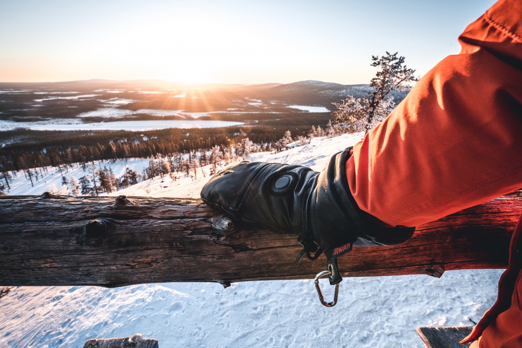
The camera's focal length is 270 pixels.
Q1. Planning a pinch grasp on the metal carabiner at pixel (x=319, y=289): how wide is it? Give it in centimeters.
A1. About 2.9 centimeters.

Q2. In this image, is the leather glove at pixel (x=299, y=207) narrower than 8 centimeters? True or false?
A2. False.

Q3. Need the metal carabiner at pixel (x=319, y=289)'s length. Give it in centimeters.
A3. About 4.8 centimeters.

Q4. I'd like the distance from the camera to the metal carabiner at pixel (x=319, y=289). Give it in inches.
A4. About 14.1 inches.

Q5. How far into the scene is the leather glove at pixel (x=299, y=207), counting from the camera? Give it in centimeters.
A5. About 36.9 centimeters.

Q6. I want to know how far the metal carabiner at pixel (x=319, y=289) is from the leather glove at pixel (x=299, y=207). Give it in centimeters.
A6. About 11.0 centimeters.

